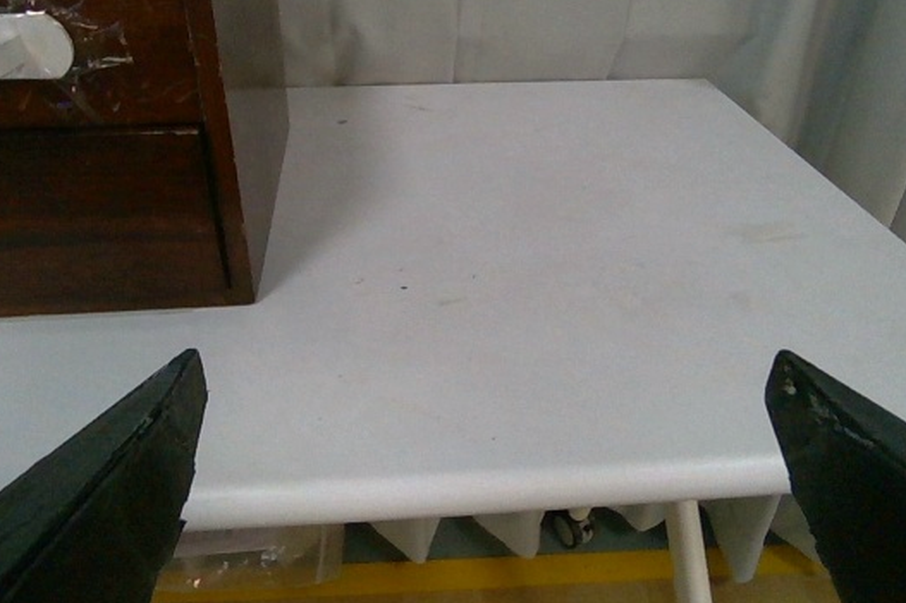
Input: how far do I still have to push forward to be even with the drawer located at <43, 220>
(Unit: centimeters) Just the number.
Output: 23
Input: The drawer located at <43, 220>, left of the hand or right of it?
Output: left
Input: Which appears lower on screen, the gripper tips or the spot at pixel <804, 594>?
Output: the spot at pixel <804, 594>
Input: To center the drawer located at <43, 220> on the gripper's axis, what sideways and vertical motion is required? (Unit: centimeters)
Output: 21 left, 11 down
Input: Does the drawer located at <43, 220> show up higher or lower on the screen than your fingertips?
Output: higher
